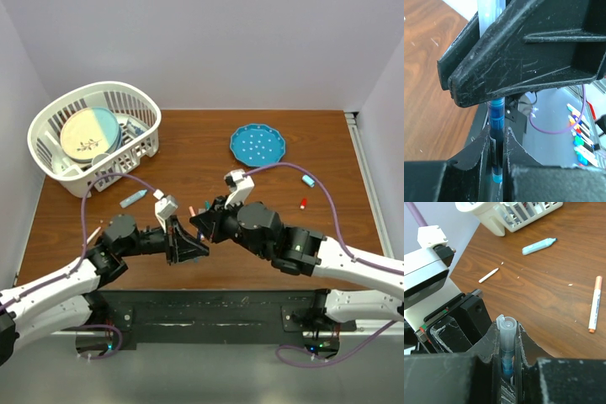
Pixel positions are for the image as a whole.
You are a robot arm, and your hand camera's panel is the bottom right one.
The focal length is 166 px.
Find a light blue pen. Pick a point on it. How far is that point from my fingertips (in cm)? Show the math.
Where the fingertips would meet: at (508, 325), depth ≈ 14.9 cm
Light blue pen: at (539, 246), depth ≈ 45.7 cm
Forward = object depth − fingertip depth = 45.7 − 14.9 = 30.8 cm
Right of the fingertips ≈ 8.2 cm
Down from the fingertips ≈ -18.2 cm
Distance = √(forward² + right² + down²) = √(30.8² + 8.2² + (-18.2)²) = 36.7 cm
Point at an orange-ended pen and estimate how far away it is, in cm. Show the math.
Location: (595, 304)
Opposite edges: (591, 333), (599, 275)
Size in the image = √((599 − 591)² + (333 − 275)²) = 59 px
Real size ≈ 12.4 cm
Depth = focal length × real size ÷ size in the image = 166 × 12.4 ÷ 59 = 34.9 cm
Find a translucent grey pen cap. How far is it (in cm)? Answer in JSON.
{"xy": [507, 332], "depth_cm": 10.9}
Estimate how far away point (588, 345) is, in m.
0.335
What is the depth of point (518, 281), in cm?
47.4
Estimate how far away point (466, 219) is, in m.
0.649
